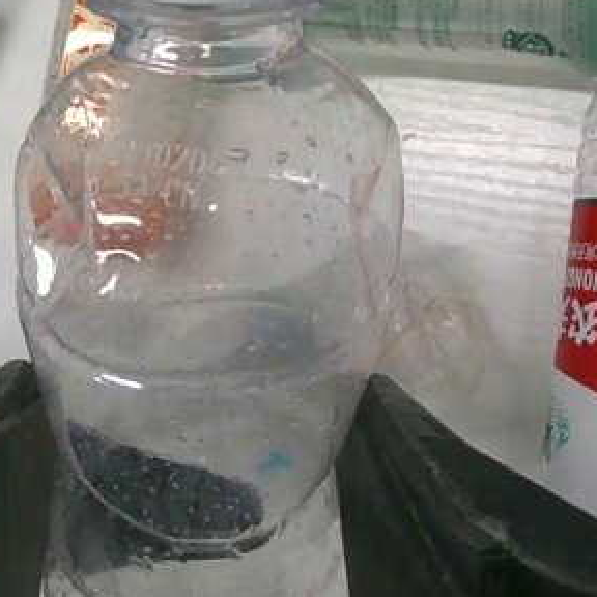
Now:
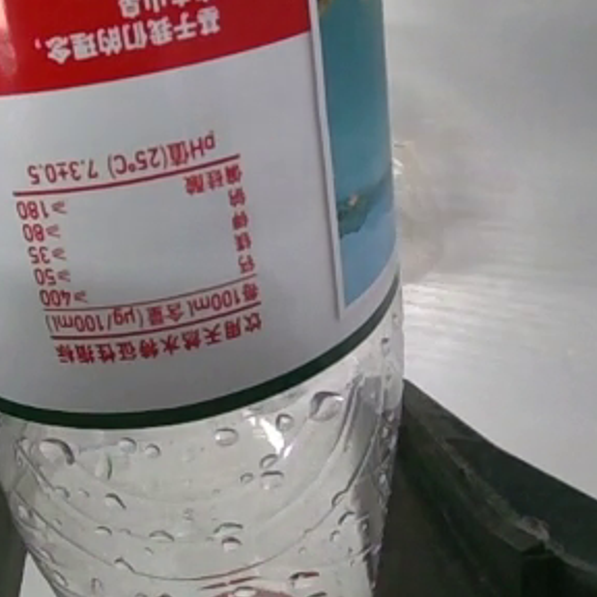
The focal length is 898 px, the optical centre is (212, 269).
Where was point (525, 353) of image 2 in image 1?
hidden
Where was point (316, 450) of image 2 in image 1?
moved
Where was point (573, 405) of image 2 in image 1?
hidden
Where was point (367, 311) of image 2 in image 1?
moved
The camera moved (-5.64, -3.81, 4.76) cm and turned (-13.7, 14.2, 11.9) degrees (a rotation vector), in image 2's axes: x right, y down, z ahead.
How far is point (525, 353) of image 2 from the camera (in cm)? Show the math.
Same point in image 1: hidden, so can't triangulate
Depth by eye ≈ 28.8 cm
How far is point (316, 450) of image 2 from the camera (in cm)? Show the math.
Same point in image 1: it moved, so can't triangulate
Depth by eye ≈ 10.1 cm
